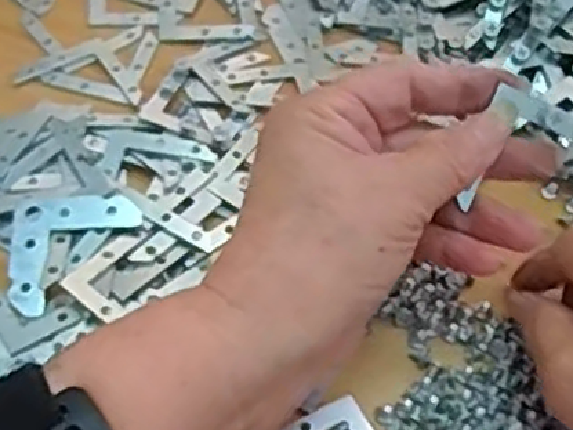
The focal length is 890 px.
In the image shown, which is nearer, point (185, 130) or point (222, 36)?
point (185, 130)

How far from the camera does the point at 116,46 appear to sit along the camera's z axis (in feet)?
1.308

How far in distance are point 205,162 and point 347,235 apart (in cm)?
12.4

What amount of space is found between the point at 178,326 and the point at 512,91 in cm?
13.3

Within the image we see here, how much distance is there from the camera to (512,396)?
0.310 meters

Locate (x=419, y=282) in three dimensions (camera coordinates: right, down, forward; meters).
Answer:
(0.050, 0.026, 0.334)

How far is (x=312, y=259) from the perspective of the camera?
0.794 feet

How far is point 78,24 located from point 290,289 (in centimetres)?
22.2

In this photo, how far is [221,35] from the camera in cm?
40.5

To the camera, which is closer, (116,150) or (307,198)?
(307,198)

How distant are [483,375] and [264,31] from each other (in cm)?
19.0

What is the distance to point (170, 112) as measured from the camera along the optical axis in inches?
14.68

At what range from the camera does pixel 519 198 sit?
1.203ft

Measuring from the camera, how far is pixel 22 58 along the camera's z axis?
1.282ft

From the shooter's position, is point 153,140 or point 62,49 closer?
point 153,140

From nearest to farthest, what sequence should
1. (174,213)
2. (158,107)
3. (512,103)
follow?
(512,103) < (174,213) < (158,107)

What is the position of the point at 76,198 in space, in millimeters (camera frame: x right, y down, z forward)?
(-79, -6, 338)

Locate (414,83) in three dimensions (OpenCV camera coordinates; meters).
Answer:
(0.041, -0.042, 0.279)

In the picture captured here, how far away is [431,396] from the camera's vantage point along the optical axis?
1.009 ft

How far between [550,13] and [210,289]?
228 mm

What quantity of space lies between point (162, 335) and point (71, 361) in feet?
0.083

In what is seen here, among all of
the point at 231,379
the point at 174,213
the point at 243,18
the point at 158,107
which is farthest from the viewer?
the point at 243,18

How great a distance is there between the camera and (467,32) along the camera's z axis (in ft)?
1.352
